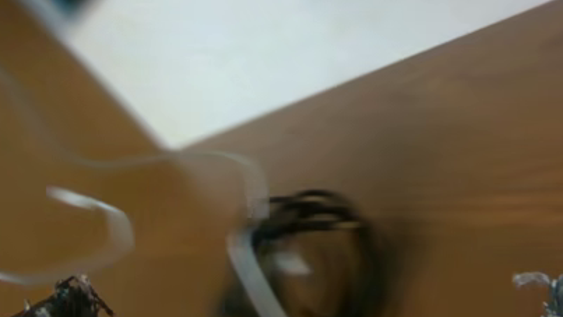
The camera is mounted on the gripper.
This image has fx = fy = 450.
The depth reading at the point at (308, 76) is 75.9 centimeters.
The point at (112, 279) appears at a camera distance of 66.5 centimeters.
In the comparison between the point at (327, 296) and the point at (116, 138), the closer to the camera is the point at (327, 296).
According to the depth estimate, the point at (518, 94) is 40.7 centimeters from the camera.
